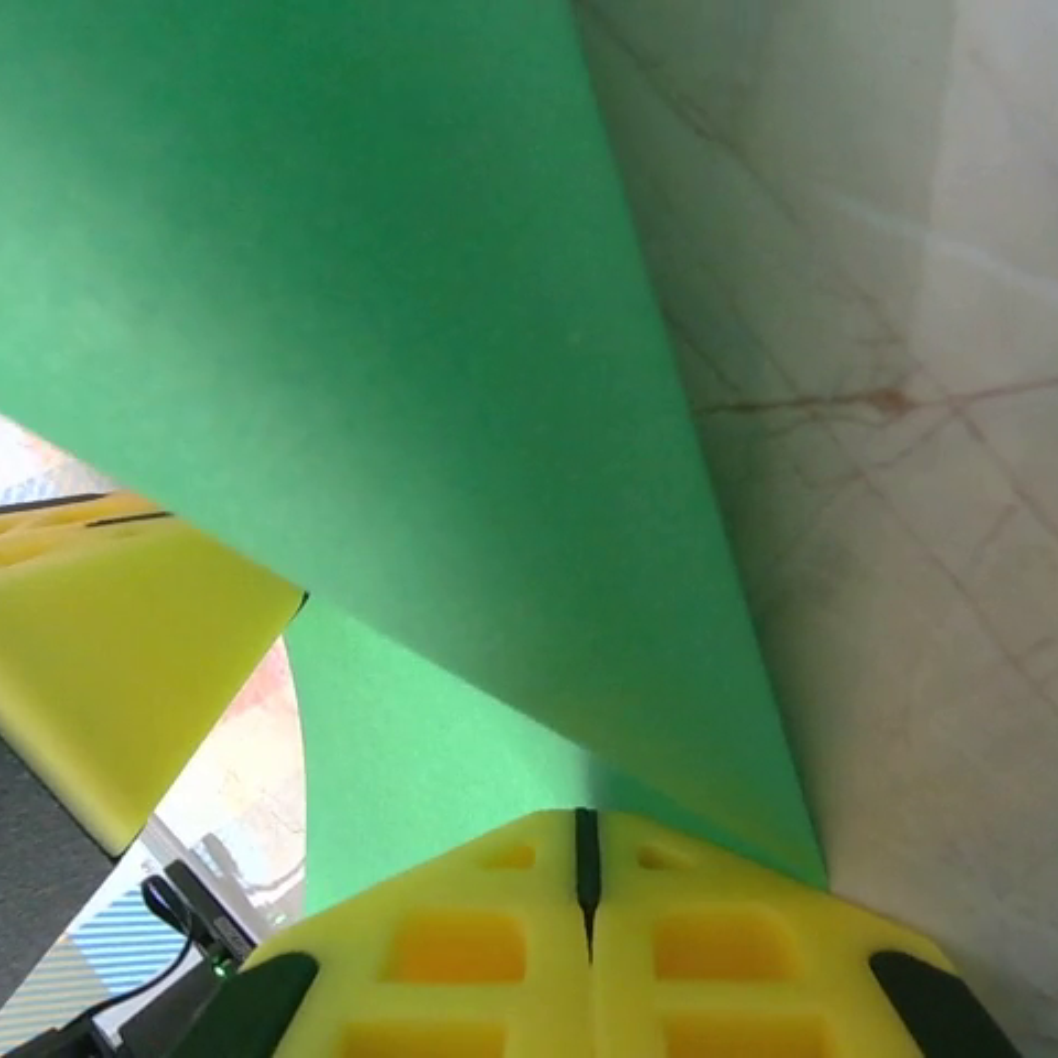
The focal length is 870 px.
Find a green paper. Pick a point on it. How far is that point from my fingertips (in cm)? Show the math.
Where the fingertips would meet: at (591, 858), depth ≈ 9.3 cm
Green paper: at (292, 258), depth ≈ 5.2 cm
Ahead = object depth - fingertip depth = 5.2 - 9.3 = -4.1 cm
Right of the fingertips ≈ -1.9 cm
Down from the fingertips ≈ -5.2 cm
Straight-line distance = sqrt(ahead^2 + right^2 + down^2) = sqrt((-4.1)^2 + (-1.9)^2 + (-5.2)^2) = 6.9 cm
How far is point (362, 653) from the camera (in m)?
0.124
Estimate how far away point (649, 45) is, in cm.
4.6
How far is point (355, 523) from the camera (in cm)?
6.0
